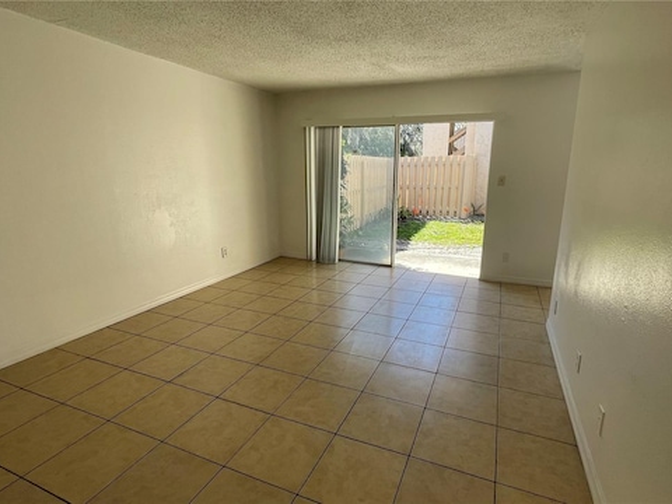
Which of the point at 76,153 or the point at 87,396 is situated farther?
the point at 76,153

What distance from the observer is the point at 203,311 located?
350 centimetres

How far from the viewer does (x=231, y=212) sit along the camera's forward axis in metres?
4.48

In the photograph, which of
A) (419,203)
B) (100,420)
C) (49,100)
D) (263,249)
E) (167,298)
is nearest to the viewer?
(100,420)

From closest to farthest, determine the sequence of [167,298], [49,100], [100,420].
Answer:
[100,420], [49,100], [167,298]

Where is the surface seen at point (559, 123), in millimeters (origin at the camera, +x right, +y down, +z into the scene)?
(2303, -1315, 3624)

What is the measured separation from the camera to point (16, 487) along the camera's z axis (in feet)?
5.38

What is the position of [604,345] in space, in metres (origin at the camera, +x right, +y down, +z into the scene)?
(1.17, 0.40, 1.52)

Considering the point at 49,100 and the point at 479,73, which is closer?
the point at 49,100

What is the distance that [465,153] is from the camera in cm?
839

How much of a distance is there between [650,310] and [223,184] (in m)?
4.03

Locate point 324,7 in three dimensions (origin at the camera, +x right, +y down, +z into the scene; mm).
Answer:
(-62, -1441, 2166)

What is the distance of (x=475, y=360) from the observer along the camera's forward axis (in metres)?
2.53

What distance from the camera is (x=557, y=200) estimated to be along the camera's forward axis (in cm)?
378

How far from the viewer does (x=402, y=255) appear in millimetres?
5417

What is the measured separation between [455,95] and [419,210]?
415 cm

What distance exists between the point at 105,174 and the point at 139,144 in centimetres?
41

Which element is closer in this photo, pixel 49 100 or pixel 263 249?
pixel 49 100

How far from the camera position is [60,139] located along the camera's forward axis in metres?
2.72

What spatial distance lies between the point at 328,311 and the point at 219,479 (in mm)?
1902

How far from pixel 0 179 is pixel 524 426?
3.44 m

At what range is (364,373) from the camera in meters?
2.41

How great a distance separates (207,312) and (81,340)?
940 mm
